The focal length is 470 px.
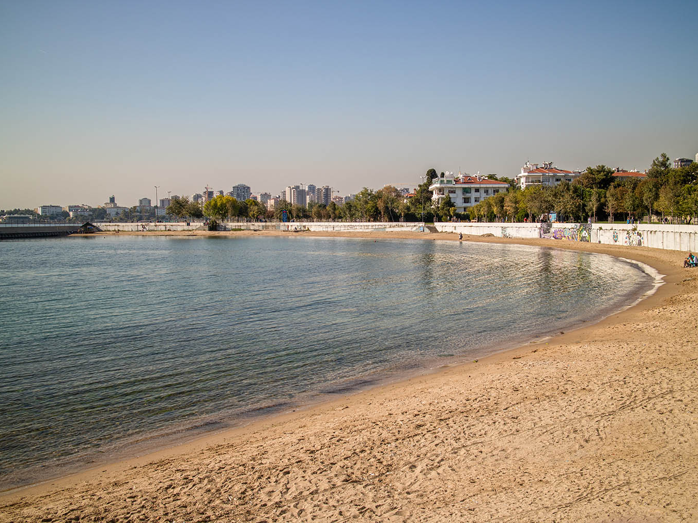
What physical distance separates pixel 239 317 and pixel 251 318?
0.59 m

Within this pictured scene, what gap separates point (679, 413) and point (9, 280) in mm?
44853

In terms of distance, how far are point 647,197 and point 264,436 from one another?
73355 millimetres

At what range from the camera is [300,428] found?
8.90m

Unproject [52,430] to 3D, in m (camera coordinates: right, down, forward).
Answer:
(-5.86, 3.36, 9.57)

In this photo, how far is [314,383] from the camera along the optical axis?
12.0 meters

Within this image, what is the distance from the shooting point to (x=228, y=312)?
74.0ft

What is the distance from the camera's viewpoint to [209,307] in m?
23.9

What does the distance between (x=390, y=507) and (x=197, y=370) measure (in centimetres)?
897

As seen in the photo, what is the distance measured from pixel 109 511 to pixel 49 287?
32394 millimetres

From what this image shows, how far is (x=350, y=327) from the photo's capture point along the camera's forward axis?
18.5 m

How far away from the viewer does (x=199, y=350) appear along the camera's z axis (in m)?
15.6

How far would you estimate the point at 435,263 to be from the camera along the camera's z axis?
151 feet

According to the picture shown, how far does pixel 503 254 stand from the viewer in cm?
5443

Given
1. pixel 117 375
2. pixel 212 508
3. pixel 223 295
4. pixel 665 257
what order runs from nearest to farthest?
pixel 212 508
pixel 117 375
pixel 223 295
pixel 665 257

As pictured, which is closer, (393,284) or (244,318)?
(244,318)

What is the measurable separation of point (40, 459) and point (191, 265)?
1686 inches

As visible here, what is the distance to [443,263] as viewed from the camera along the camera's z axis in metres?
46.3

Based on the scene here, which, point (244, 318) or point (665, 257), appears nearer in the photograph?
point (244, 318)

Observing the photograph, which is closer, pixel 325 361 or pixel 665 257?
pixel 325 361

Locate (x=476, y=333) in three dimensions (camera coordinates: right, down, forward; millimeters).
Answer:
(4684, 2637, 17212)

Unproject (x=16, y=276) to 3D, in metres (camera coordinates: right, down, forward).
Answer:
(-28.21, 1.29, 41.10)

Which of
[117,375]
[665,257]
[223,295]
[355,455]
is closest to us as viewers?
[355,455]
